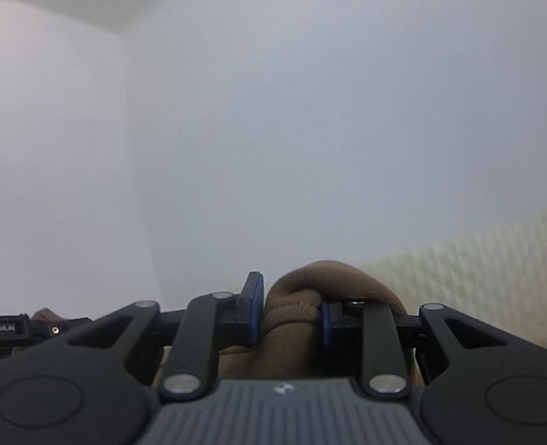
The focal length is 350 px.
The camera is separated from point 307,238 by 1.162 meters.
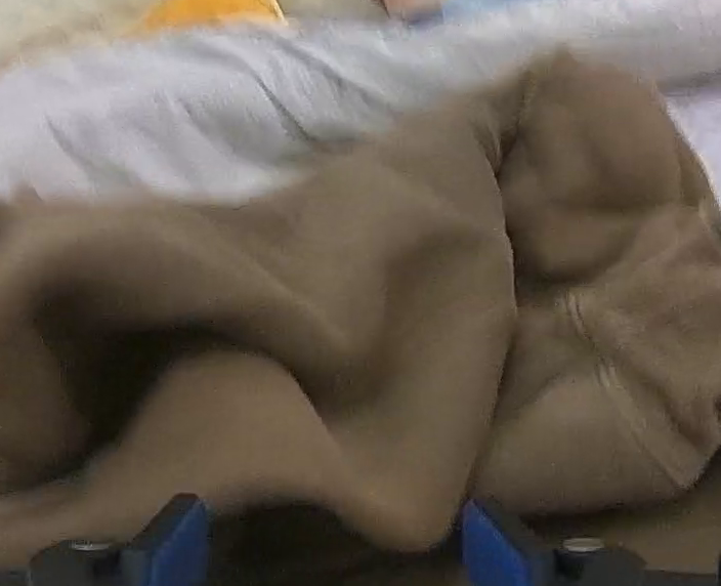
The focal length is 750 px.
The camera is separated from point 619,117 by 0.360 meters.
